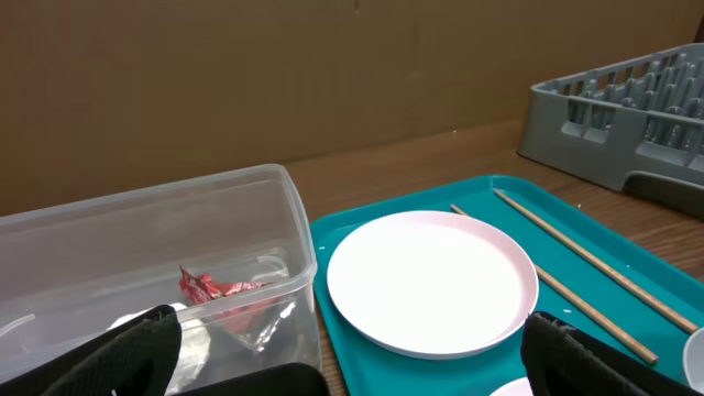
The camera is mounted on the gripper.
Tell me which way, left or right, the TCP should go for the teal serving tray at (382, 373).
right
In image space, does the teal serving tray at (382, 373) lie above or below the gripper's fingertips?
below
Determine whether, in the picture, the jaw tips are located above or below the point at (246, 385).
above
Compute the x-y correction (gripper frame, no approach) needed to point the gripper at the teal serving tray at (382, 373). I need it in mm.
right 23 millimeters and down 163 millimeters
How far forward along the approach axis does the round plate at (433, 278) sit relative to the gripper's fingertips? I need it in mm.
~203 millimeters
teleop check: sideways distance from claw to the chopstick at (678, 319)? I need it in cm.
right 25.7 centimeters
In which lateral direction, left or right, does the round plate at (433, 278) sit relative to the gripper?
right
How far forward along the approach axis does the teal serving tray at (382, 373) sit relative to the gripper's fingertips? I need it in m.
~0.112 meters
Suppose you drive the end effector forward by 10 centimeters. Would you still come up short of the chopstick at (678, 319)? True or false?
true
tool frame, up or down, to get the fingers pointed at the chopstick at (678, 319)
down
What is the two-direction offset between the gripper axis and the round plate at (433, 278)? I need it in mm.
right 79 millimeters and down 146 millimeters
